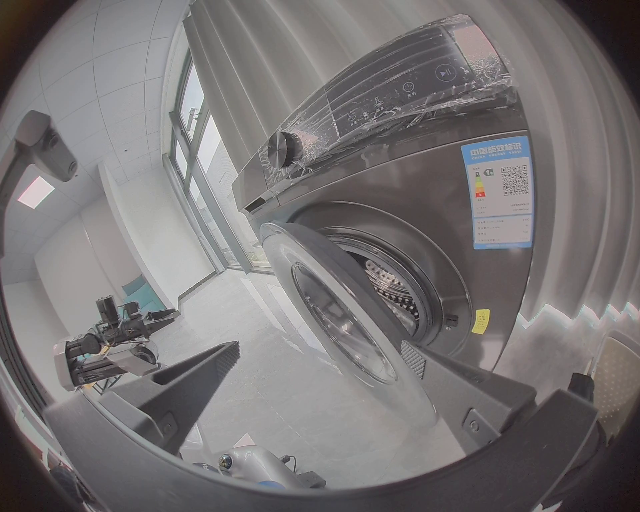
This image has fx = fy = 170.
Q1. What's the depth of the spot at pixel (189,213) in this frame? No need to be exact.
A1. Maybe 299 cm.

Q2. What's the camera depth reading for the spot at pixel (202,271)? No need to be exact.
A2. Its depth is about 325 cm.

Q3. which is deeper the spot at pixel (306,137) or the spot at pixel (407,200)
A3. That's the spot at pixel (306,137).

